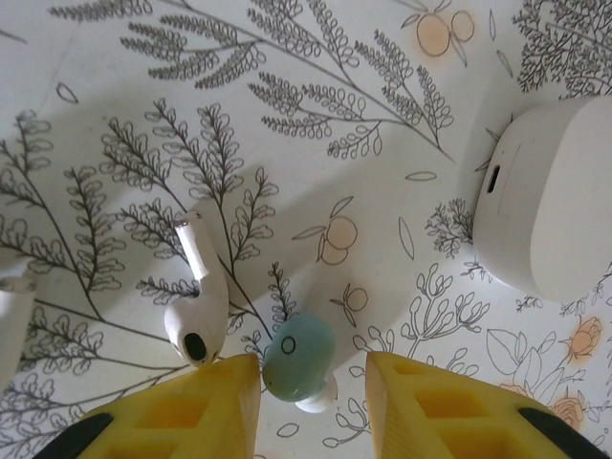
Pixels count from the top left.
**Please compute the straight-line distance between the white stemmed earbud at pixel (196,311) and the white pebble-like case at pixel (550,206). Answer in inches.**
3.7 inches

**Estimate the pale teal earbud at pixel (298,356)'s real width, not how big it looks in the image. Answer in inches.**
0.7 inches

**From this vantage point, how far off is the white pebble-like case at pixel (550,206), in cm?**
9.7 centimetres

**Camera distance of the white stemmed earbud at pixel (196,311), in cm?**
8.5 centimetres

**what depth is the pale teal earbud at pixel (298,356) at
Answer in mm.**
88 millimetres

